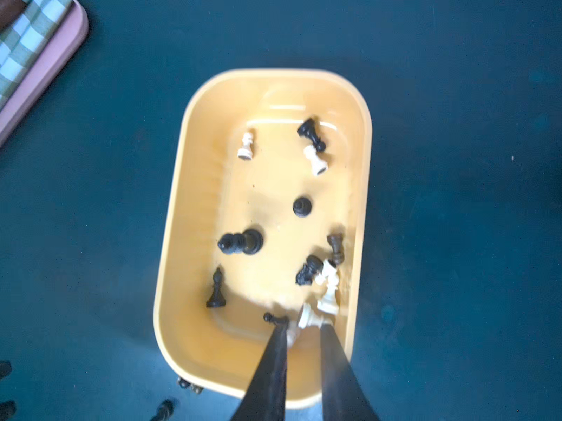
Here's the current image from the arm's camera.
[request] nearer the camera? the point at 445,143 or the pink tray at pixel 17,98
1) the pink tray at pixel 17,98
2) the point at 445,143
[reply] 2) the point at 445,143
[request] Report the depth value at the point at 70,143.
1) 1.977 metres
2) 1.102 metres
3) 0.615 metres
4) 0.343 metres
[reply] 4) 0.343 metres
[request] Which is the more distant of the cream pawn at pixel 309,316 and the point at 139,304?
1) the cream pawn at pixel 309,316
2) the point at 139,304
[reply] 2) the point at 139,304
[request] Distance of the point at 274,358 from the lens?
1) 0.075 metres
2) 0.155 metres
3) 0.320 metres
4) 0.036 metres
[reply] 1) 0.075 metres
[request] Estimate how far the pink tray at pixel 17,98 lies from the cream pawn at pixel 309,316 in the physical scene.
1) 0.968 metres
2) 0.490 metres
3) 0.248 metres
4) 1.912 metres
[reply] 2) 0.490 metres
